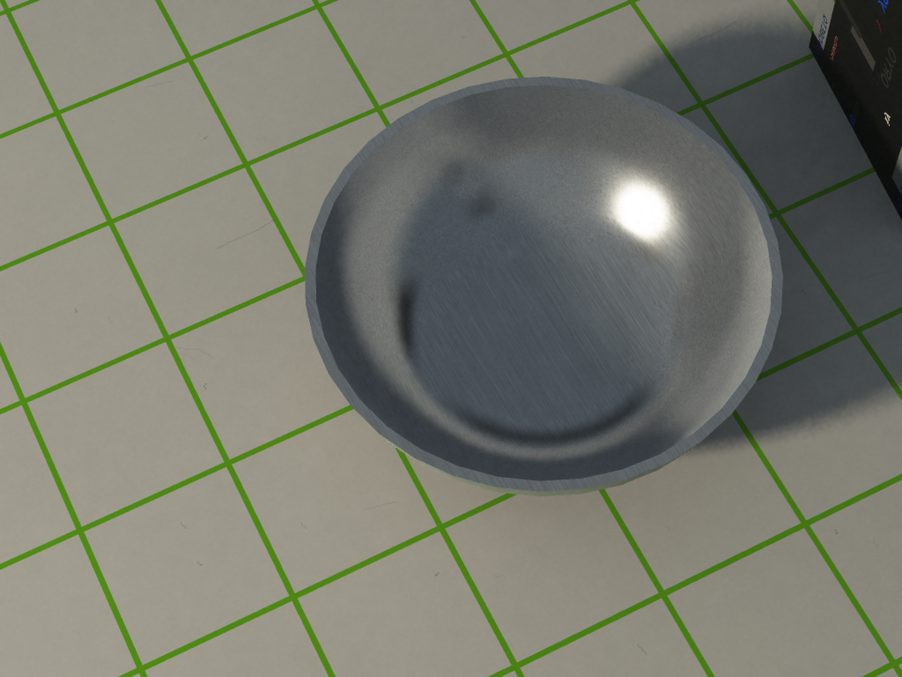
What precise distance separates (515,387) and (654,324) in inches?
1.80

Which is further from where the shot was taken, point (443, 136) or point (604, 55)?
point (604, 55)

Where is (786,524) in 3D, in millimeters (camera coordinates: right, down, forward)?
(94, 52, 544)

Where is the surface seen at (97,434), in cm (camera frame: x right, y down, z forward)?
(-10.3, 2.8, 56.3)

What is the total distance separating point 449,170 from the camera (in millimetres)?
576

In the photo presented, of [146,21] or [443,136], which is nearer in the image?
[443,136]

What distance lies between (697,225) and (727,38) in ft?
0.288

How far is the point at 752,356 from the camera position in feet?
1.725

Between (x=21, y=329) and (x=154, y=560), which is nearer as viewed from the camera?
(x=154, y=560)

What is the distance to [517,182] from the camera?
58.3 cm

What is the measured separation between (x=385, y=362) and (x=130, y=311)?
8.3cm

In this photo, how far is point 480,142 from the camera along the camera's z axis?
57.6 cm

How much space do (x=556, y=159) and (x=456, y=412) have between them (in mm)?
84

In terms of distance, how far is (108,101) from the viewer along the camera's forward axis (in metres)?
0.619

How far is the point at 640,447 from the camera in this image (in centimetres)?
53.9

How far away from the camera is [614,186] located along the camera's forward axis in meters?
0.579

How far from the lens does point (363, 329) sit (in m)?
0.556
